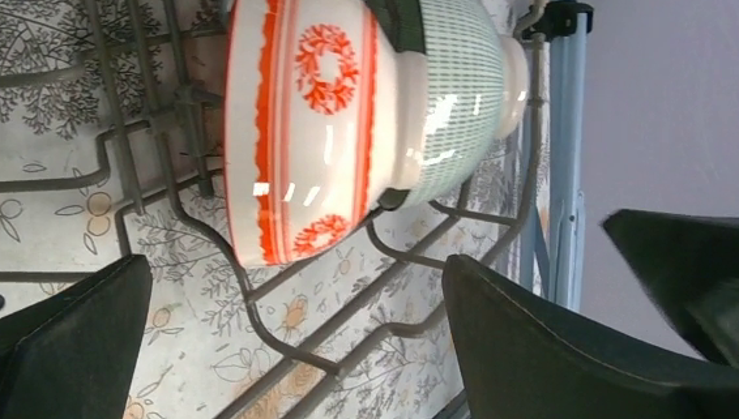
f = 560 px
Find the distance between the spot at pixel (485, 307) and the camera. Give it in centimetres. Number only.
12.1
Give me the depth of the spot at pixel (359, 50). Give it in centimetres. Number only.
16.8
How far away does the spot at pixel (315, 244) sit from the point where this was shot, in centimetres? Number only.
17.9
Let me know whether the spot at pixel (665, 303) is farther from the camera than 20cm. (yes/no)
yes
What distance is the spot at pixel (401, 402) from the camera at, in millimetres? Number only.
433
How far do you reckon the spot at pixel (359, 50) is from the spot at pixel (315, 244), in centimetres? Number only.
6.2
